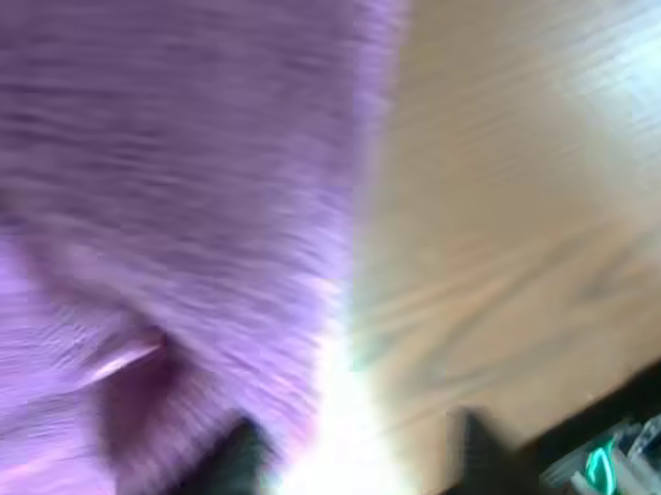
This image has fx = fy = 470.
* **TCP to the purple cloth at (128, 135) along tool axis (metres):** 0.025
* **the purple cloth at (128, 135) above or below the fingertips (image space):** above
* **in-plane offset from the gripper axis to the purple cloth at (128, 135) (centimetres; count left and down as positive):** 4.5, -5.4
